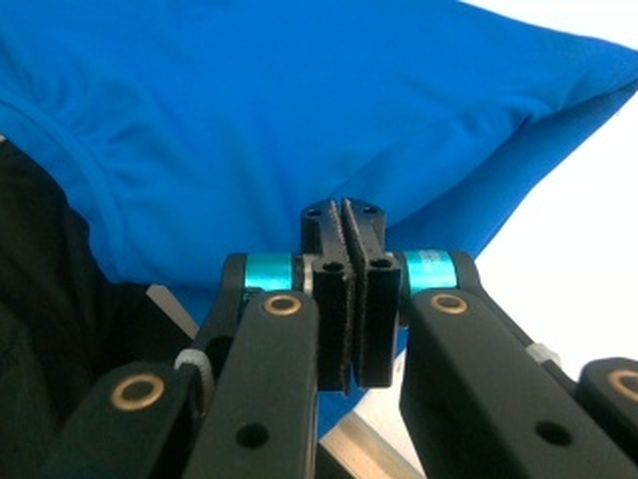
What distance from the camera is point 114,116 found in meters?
0.195

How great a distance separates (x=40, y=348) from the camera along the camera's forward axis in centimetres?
29.4

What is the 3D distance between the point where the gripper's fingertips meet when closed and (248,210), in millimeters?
69

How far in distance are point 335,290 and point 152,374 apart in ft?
0.119

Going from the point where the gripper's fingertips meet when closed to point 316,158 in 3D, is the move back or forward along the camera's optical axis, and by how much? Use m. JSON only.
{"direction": "forward", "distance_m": 0.070}

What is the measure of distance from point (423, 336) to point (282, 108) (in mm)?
151

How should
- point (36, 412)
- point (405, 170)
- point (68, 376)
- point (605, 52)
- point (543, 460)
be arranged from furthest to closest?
point (68, 376) > point (36, 412) > point (605, 52) > point (405, 170) > point (543, 460)

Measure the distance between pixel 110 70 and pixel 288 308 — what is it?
188 mm

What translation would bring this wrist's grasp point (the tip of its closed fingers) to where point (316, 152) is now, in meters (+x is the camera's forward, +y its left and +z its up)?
(0.072, 0.004, 0.043)

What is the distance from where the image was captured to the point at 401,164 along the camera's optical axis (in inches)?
7.01

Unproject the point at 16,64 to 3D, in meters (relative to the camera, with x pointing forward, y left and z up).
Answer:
(0.217, 0.158, 0.092)

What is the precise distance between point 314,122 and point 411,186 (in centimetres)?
5.3

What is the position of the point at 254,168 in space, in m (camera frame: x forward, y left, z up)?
(0.179, 0.027, 0.029)

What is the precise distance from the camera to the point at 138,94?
196 mm

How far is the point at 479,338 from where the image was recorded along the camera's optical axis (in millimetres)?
64

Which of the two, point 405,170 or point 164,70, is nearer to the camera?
point 405,170

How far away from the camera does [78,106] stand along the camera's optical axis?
0.661 feet

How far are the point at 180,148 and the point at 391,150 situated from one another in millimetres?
91

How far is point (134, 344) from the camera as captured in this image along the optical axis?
35.6 centimetres

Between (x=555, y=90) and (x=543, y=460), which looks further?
(x=555, y=90)

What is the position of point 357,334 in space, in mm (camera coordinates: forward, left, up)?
(89, -8, -19)

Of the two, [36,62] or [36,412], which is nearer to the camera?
[36,62]

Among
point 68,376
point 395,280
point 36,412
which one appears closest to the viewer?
point 395,280

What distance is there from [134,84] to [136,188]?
58 millimetres

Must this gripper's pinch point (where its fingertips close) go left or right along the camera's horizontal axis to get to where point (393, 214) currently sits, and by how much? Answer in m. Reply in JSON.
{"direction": "right", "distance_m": 0.026}

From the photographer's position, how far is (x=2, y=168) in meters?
0.351

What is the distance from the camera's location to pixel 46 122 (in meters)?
0.195
